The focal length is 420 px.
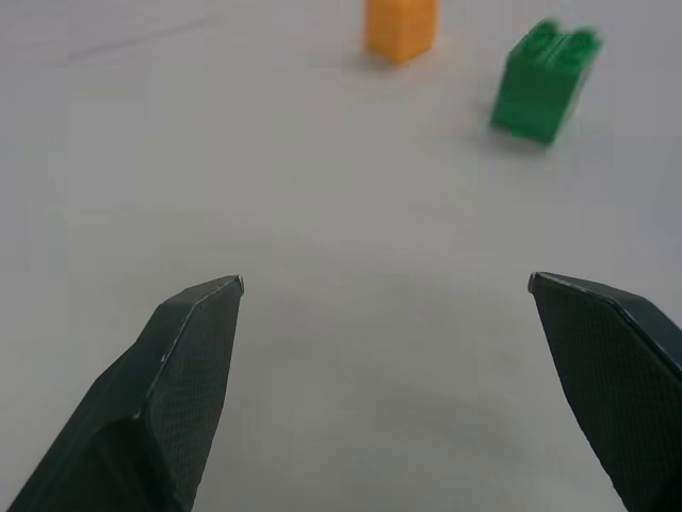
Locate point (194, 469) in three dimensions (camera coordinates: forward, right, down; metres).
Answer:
(0.068, -0.024, 0.035)

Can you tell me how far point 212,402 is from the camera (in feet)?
0.254

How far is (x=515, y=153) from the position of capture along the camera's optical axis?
0.187m

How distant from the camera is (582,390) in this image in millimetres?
80

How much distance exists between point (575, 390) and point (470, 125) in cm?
15.0

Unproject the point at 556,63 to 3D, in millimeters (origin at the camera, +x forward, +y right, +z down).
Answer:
(168, 87, -79)

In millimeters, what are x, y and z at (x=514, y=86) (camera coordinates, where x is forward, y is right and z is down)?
(180, 75, -74)

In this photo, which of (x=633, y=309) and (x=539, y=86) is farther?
(x=539, y=86)

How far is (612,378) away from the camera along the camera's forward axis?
0.071 m

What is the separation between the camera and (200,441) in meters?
0.071

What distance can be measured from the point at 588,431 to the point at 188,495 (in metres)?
0.071

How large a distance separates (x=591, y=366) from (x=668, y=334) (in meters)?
0.015

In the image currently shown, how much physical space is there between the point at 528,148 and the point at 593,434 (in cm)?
14.4

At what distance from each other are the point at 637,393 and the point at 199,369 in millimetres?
72

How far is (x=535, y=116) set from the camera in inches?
7.20

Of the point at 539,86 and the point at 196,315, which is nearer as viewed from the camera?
the point at 196,315

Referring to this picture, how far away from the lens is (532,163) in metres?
0.182

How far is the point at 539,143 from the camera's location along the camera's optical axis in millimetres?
190

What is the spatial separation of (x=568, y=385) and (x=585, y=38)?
159mm

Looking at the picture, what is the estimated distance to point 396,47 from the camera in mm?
235
